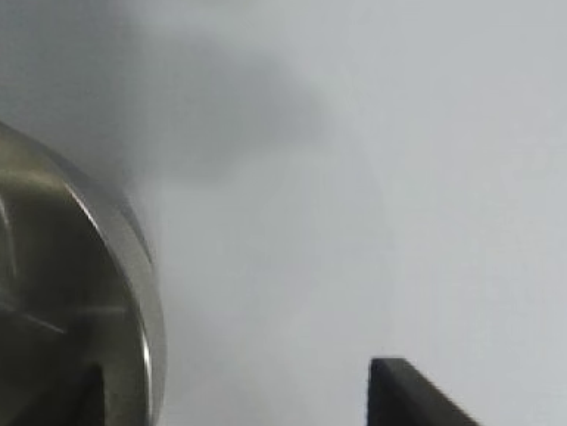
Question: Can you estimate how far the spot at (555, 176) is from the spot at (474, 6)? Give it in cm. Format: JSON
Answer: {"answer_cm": 7.4}

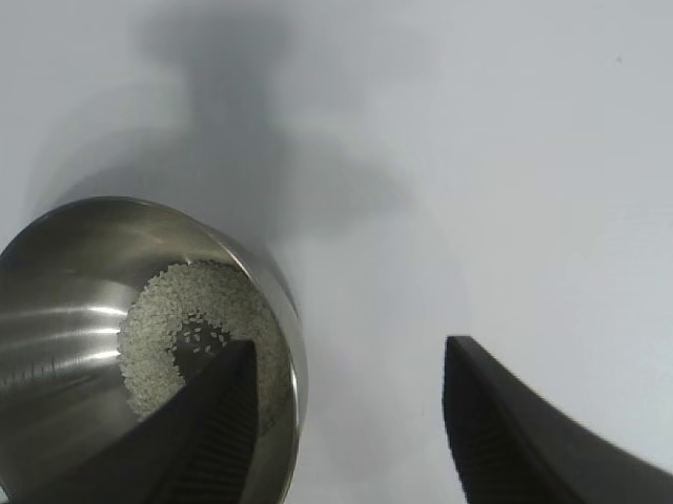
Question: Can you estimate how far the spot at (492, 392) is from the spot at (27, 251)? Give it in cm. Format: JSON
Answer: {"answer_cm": 26.4}

